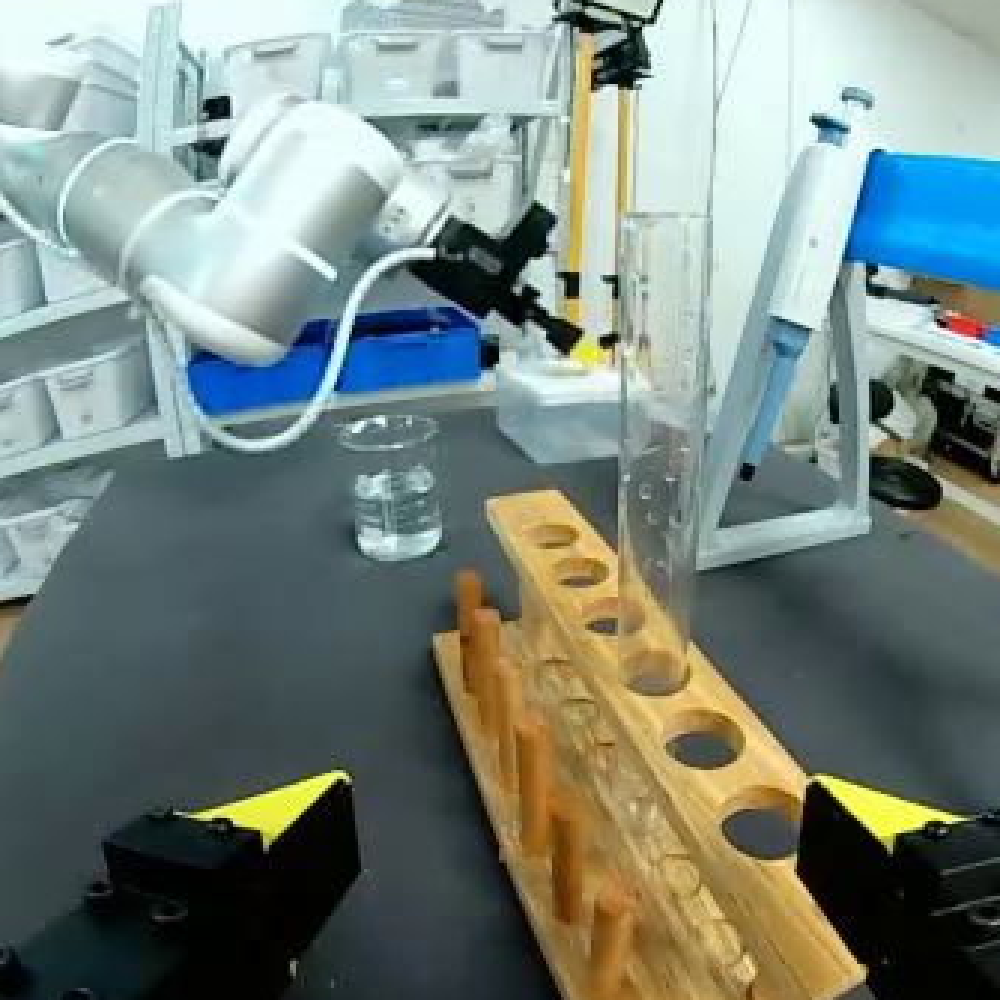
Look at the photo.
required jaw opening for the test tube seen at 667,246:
1.8 centimeters.
